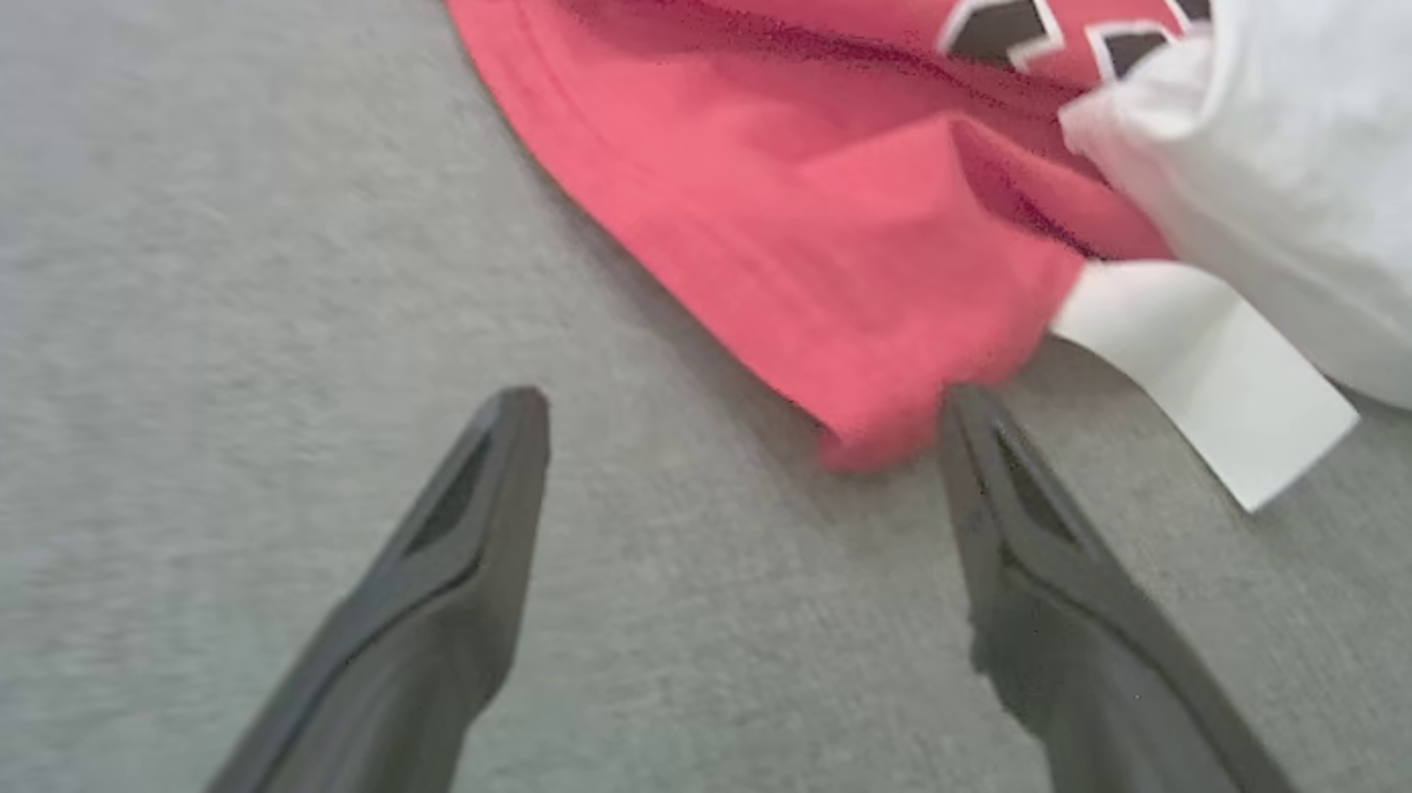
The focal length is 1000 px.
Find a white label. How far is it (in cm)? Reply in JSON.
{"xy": [1203, 375], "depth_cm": 19.0}
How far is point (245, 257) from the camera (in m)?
0.176
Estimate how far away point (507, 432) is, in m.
0.099
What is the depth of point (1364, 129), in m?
0.194
